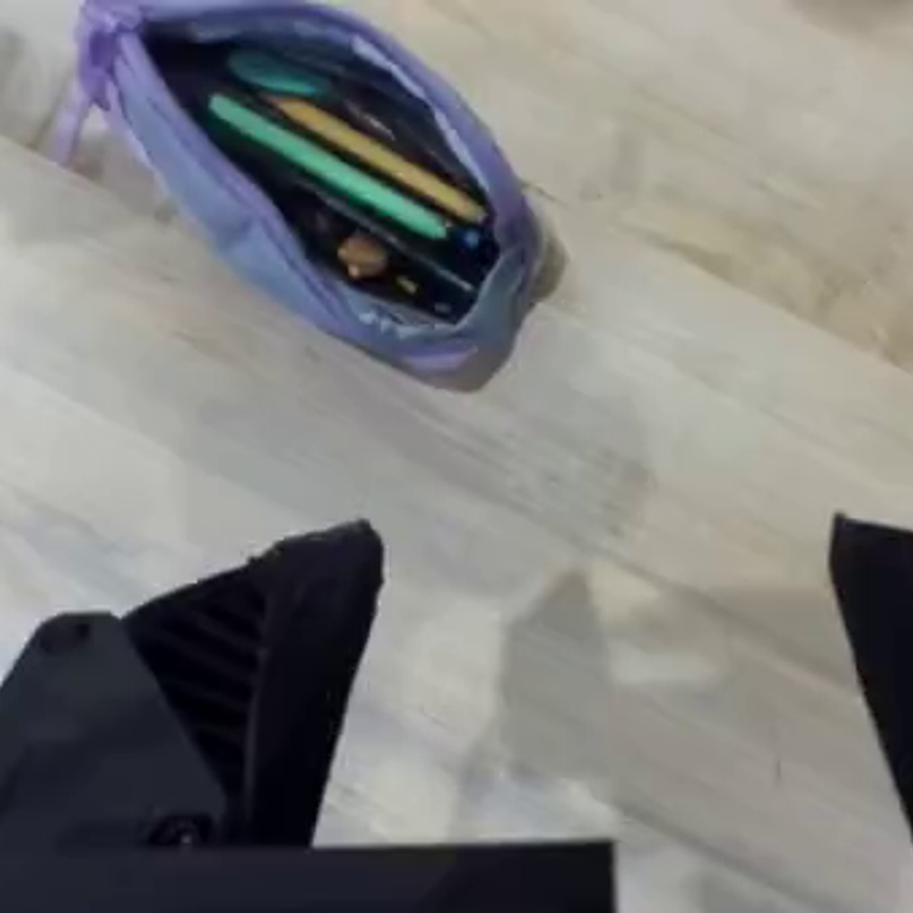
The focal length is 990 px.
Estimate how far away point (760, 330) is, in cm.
44.1
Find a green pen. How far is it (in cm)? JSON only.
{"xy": [252, 125], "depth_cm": 41.3}
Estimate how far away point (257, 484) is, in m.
0.440
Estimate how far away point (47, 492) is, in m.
0.442
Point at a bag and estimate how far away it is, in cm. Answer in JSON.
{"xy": [438, 336], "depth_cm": 38.5}
